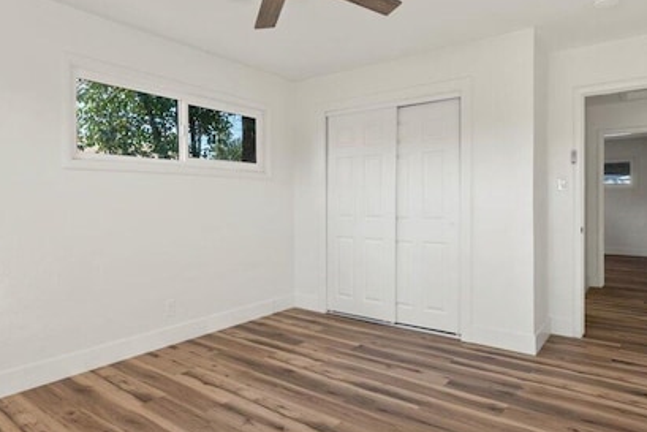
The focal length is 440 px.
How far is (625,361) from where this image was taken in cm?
308

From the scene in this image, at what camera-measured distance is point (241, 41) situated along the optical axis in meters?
3.69

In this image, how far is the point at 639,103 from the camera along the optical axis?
17.5 feet

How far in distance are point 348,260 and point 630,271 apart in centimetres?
537

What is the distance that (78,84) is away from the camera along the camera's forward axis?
321 centimetres

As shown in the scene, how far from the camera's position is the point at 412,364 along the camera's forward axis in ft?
10.3

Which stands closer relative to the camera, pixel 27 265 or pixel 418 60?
pixel 27 265

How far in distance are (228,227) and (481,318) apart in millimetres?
2402

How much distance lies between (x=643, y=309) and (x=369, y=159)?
3.38 m

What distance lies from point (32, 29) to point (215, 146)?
1574 mm

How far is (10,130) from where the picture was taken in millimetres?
2833

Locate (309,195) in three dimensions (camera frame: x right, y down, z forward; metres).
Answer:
(-0.15, -0.22, 4.77)

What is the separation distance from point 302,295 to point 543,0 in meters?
3.44

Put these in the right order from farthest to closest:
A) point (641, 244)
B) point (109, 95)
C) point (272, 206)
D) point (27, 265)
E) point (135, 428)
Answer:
point (641, 244)
point (272, 206)
point (109, 95)
point (27, 265)
point (135, 428)

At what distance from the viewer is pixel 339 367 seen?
311 cm

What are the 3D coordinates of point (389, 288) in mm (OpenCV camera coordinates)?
(650, 711, 4212)

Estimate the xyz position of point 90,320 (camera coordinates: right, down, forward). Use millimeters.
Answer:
(-1658, 753, 3187)

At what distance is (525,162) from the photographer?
3345mm

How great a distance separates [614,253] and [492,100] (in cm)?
737

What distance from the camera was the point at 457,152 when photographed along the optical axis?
3.78m

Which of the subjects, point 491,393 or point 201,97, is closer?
point 491,393

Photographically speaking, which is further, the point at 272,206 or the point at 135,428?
the point at 272,206

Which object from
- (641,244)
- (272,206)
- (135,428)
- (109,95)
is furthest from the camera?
(641,244)
